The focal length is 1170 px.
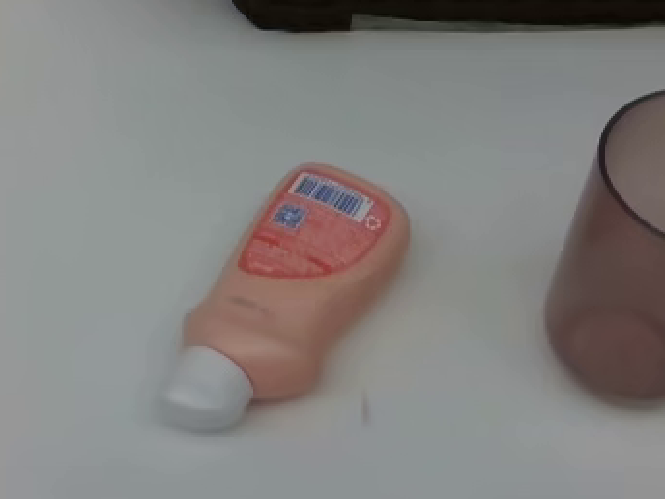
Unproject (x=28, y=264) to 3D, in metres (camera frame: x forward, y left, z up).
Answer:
(0.450, 0.118, -0.006)

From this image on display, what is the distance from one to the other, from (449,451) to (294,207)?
10.5cm

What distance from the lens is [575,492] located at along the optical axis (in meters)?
0.41

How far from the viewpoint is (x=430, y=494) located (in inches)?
15.86

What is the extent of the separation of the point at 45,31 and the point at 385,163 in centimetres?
16.9

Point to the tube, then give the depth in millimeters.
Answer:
(292, 285), 414 millimeters

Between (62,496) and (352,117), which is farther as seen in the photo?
(352,117)

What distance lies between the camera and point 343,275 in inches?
16.60

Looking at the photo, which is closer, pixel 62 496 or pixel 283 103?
pixel 62 496

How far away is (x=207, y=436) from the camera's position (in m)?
0.41

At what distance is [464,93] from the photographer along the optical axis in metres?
0.53

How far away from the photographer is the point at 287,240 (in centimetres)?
42.6

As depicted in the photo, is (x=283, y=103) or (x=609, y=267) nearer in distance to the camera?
(x=609, y=267)

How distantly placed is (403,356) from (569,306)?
6.3cm

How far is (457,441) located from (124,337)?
0.418 ft

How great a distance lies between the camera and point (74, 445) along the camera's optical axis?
40.3 cm

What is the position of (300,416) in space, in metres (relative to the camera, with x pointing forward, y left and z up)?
(0.417, 0.011, -0.060)

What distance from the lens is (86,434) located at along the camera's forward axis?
16.00 inches
